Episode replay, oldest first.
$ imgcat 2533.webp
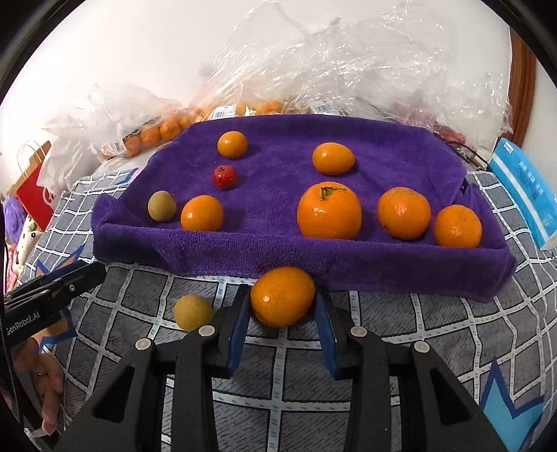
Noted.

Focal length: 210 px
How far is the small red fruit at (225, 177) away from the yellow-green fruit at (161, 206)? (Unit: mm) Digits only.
64

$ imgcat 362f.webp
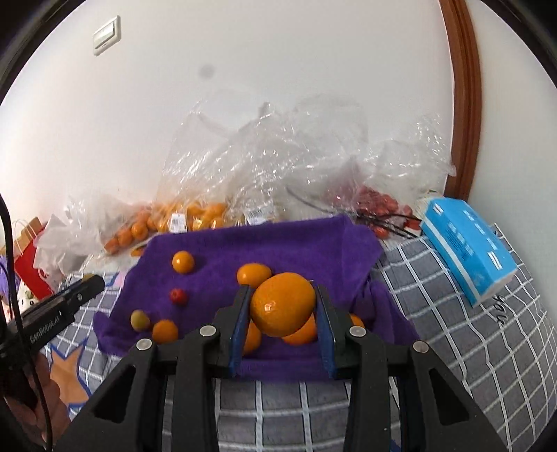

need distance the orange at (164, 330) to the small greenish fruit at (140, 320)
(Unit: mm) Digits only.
52

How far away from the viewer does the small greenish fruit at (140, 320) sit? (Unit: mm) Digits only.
212

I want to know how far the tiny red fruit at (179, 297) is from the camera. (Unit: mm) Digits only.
244

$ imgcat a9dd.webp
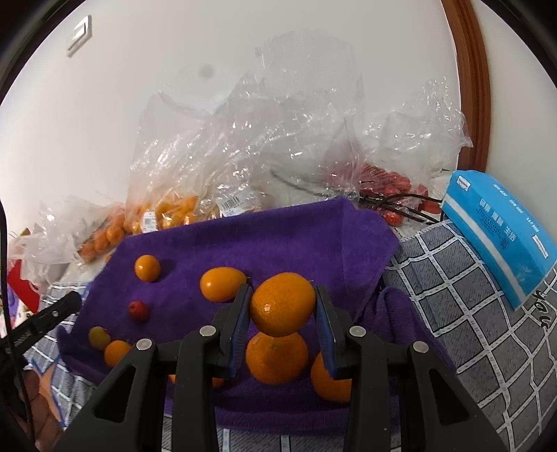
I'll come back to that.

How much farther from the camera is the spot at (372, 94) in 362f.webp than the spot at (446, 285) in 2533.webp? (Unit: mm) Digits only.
222

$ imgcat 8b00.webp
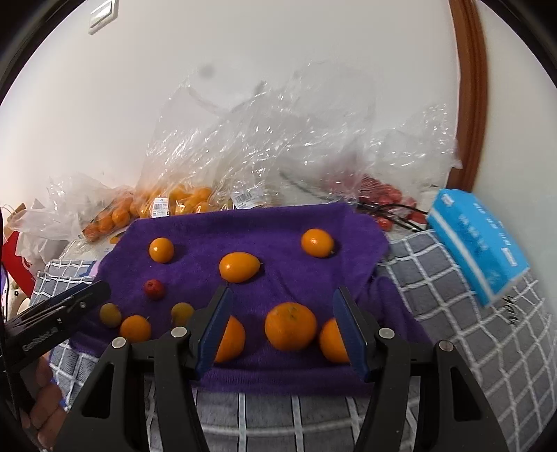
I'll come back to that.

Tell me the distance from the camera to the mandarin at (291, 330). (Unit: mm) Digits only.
151

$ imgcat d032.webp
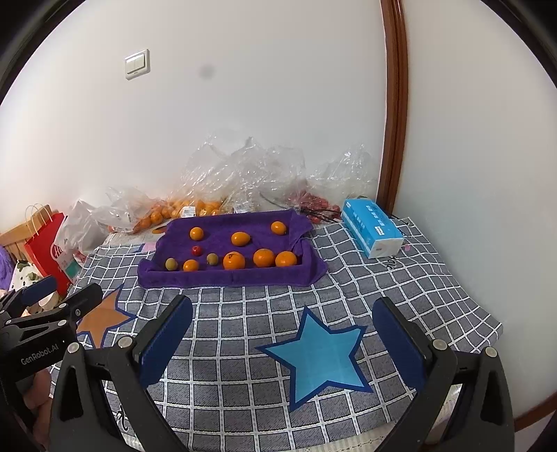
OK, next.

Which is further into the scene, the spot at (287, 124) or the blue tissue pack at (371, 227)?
spot at (287, 124)

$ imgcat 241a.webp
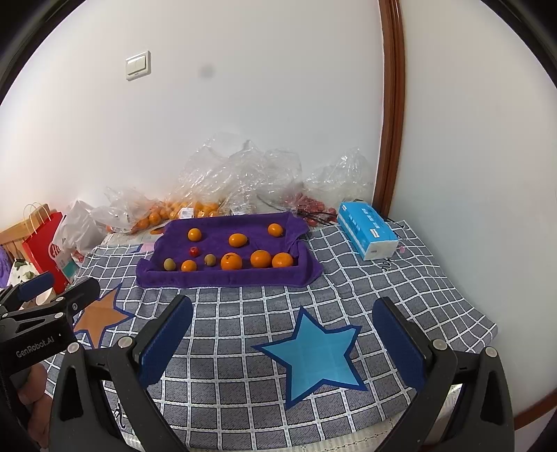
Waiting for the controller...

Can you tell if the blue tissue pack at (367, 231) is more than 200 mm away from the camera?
Yes.

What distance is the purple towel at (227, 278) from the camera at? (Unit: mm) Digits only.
388

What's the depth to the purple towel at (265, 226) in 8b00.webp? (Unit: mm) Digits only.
278

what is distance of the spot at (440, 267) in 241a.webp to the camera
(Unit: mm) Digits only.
469

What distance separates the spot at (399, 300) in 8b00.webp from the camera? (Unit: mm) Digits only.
157

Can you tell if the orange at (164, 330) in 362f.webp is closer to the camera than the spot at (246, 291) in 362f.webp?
No.

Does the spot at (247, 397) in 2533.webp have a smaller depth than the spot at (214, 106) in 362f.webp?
Yes.

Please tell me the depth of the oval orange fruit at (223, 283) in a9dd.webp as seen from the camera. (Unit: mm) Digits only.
181

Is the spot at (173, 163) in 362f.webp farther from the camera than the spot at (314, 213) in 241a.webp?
No.

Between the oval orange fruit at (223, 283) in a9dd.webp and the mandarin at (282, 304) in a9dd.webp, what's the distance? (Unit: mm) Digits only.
100

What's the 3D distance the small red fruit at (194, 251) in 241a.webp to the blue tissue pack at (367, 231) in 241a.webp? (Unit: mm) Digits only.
384

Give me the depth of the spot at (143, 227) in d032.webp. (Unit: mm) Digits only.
558

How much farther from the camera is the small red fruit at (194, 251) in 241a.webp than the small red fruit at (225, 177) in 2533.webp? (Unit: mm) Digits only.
268

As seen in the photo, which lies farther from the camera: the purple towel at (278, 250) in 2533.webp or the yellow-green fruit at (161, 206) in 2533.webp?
yellow-green fruit

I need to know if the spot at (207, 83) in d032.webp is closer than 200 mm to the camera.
No.

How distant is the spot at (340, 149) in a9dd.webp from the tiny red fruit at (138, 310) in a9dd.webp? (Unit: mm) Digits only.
268

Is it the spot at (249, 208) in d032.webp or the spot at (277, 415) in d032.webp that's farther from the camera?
spot at (249, 208) in d032.webp

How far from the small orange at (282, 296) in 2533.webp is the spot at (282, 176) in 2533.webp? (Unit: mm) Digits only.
137

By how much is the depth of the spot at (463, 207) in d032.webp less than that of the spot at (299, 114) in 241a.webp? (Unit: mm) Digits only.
189

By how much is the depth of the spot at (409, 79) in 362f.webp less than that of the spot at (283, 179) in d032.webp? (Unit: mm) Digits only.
206

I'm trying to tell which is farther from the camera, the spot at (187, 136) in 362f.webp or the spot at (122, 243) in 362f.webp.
spot at (122, 243) in 362f.webp

